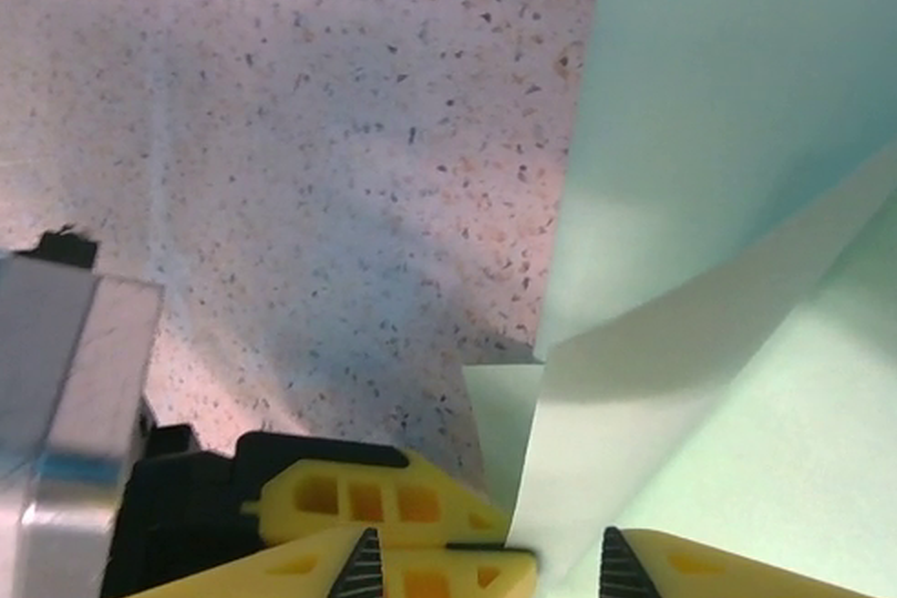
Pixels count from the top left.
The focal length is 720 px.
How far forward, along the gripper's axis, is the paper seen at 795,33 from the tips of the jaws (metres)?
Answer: 0.058 metres.
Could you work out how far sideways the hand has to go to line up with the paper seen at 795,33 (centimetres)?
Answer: 5.1 centimetres to the right.
